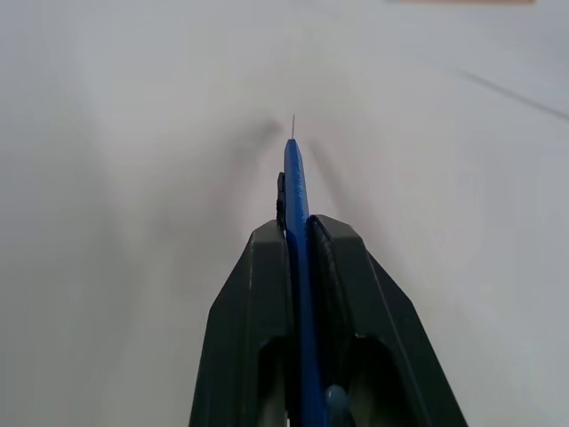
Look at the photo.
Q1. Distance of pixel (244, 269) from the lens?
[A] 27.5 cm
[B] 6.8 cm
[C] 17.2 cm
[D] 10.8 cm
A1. [B]

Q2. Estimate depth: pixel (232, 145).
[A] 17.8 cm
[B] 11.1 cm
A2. [A]

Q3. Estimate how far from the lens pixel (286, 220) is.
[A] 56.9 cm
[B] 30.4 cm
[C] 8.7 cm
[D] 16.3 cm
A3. [C]

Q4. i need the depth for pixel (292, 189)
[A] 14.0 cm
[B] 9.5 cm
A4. [B]

